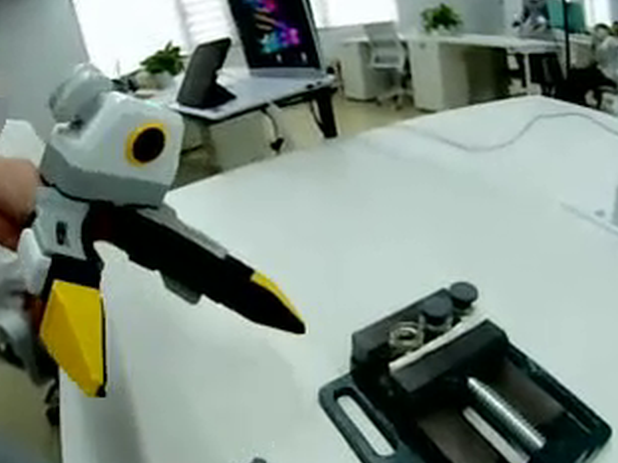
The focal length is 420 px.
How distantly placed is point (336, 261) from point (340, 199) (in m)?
0.143

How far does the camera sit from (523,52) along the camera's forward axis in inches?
116.52

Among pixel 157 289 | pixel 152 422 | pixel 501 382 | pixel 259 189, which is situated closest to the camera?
pixel 501 382

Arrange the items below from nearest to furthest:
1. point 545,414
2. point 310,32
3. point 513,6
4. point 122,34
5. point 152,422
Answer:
point 545,414 → point 152,422 → point 310,32 → point 122,34 → point 513,6

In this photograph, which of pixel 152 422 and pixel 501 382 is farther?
pixel 152 422

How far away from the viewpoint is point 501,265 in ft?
1.201

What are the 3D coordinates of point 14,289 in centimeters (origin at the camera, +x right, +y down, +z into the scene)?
(-63.3, 11.1, 74.7)

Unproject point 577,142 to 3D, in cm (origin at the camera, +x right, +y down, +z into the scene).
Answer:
(50.0, -17.8, 65.7)

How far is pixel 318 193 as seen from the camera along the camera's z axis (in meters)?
0.559

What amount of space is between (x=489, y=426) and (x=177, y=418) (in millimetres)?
200

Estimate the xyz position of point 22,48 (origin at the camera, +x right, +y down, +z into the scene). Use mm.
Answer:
(-2713, -1943, 3201)

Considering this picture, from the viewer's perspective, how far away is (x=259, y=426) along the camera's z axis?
245mm

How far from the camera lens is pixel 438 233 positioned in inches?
16.88

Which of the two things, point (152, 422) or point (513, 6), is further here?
point (513, 6)

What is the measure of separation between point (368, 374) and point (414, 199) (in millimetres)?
308

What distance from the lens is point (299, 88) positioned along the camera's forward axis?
758mm

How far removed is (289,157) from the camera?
71.5 centimetres

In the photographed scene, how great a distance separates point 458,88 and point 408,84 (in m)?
0.691

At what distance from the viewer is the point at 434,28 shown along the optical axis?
3800 mm

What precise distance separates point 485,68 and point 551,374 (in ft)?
13.310

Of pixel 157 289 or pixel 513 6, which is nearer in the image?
pixel 157 289

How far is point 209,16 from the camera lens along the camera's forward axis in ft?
13.113

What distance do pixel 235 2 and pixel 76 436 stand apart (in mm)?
993
